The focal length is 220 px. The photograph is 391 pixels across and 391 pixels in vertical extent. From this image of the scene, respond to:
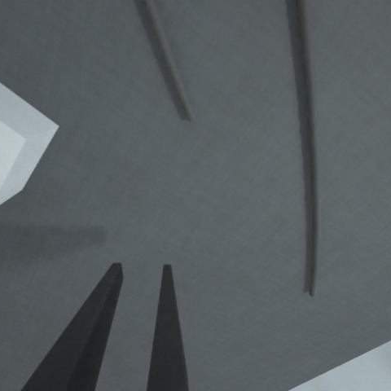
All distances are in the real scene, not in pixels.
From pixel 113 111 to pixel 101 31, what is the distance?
0.028m

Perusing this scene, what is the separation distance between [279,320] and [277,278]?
46 mm

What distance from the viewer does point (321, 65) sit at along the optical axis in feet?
0.286

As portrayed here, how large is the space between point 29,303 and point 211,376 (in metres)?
0.172

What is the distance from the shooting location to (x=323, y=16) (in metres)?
0.080

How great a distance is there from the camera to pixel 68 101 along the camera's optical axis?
0.090 metres

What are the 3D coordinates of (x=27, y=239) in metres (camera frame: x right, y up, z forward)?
(-0.100, -0.026, 0.125)

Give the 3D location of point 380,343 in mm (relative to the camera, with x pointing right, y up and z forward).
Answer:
(146, -117, 182)

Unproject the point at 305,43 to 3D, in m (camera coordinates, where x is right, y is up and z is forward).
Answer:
(0.039, 0.055, 0.080)

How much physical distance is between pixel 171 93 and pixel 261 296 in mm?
139

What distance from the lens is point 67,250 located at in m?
0.130

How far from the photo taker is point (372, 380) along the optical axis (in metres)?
1.902

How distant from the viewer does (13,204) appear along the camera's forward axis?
113 millimetres

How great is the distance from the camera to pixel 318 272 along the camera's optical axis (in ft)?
0.451

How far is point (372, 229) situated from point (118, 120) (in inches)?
5.68

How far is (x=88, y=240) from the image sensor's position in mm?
126

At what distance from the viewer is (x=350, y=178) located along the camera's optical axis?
4.38 inches
